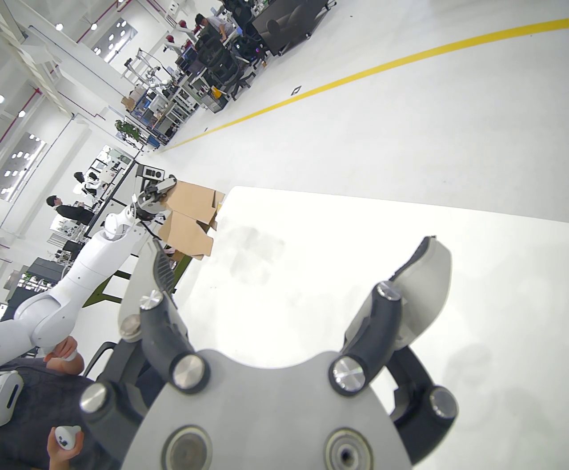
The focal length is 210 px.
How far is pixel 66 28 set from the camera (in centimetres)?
413.8

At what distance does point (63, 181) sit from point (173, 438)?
6.89 meters

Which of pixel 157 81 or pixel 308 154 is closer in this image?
pixel 308 154

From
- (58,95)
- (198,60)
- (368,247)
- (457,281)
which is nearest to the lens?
(457,281)

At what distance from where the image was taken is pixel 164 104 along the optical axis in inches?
191.28

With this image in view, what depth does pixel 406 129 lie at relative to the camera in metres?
1.23

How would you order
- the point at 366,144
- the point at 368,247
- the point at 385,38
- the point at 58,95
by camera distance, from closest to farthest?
the point at 368,247
the point at 366,144
the point at 385,38
the point at 58,95

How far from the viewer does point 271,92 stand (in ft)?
9.58

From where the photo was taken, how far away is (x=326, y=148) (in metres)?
1.62

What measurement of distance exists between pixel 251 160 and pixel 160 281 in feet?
7.68

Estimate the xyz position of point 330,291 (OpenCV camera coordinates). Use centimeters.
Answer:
(9.6, 12.3, 39.9)

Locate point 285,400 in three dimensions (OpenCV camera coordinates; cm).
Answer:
(0.2, 4.6, 5.4)

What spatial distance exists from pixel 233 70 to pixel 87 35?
4748 mm

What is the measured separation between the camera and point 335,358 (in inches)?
2.42

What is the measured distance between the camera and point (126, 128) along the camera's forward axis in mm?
5128

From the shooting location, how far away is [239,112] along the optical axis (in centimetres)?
328.9

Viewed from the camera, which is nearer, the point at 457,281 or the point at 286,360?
the point at 457,281

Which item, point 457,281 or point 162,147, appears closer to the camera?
point 457,281

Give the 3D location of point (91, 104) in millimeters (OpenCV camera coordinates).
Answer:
(-4833, -3138, 5083)

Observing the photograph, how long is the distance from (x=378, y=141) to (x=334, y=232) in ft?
3.80

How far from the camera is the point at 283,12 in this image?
254.1cm

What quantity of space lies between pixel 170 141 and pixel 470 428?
6.31 meters

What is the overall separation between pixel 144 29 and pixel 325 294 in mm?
8105
